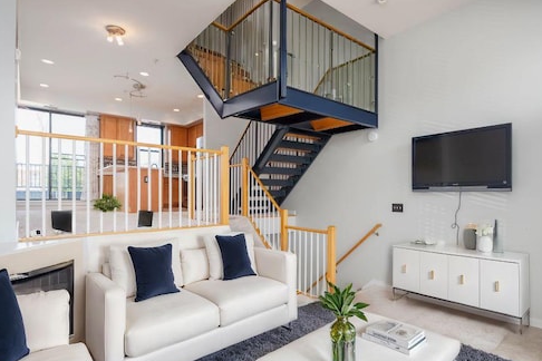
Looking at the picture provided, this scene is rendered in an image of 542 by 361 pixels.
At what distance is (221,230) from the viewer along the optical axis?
3.40 metres

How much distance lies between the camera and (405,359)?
1.55 m

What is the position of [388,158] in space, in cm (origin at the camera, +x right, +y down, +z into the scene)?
(159, -28, 425)

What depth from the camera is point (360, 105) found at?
4.42 metres

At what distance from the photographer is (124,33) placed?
14.9 feet

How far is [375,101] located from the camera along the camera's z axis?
14.3 ft

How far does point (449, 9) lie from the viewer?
12.1 feet

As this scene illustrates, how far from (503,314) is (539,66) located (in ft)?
7.84

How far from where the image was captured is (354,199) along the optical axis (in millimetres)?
4659

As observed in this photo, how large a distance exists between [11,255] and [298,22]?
4051mm

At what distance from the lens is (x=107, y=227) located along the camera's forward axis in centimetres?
443

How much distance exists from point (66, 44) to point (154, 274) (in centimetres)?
422

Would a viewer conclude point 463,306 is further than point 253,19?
No

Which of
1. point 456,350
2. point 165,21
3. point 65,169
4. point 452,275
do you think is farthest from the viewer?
point 65,169

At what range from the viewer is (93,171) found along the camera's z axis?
7.74 meters

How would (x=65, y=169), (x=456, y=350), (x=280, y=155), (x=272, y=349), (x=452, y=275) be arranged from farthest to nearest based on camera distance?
(x=65, y=169), (x=280, y=155), (x=452, y=275), (x=272, y=349), (x=456, y=350)

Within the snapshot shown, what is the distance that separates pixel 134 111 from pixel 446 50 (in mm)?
7095

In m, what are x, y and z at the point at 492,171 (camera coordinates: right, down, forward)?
(2.28, -0.09, 3.19)

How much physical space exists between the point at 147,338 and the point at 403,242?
3.22m

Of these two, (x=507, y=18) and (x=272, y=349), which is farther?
(x=507, y=18)

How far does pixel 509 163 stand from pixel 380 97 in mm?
1809

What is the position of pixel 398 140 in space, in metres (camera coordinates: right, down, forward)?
(1.68, -0.51, 4.14)

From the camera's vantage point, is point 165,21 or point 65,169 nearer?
point 165,21
